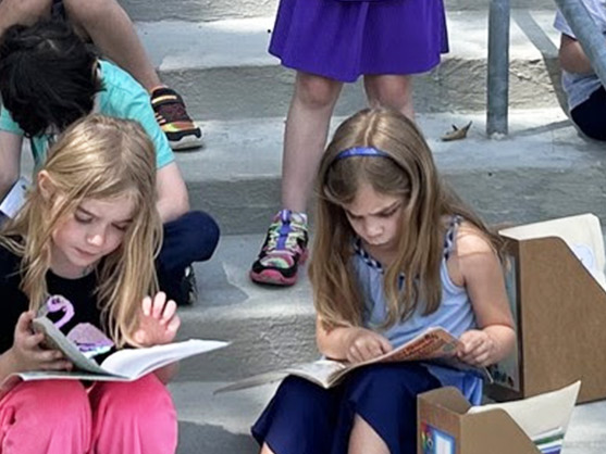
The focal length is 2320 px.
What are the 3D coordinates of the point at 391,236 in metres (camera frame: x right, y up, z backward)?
(0.14, -0.01, -3.67)

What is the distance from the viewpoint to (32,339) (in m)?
3.44

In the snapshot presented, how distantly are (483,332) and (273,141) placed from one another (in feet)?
3.91

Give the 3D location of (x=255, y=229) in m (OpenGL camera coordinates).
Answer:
(-0.10, -0.01, -4.61)

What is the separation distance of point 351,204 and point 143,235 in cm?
33

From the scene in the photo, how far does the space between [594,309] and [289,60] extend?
2.79 ft

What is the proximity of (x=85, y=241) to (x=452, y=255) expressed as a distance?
616mm

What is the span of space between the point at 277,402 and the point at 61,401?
392 mm

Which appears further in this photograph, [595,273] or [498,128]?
[498,128]

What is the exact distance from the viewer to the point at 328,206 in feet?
12.3

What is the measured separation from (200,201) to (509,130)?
0.77 metres

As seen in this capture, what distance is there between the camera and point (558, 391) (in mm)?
3567

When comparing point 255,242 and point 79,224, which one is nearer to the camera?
point 79,224

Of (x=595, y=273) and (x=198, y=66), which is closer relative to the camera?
(x=595, y=273)

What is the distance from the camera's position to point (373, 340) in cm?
367

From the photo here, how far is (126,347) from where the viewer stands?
3584 millimetres

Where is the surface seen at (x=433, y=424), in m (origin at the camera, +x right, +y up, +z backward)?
(0.20, -0.30, -3.50)

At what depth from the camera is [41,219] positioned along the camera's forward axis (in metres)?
3.58

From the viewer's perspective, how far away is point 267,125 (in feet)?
16.2

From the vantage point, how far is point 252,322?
4139mm

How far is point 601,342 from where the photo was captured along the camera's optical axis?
4.08m
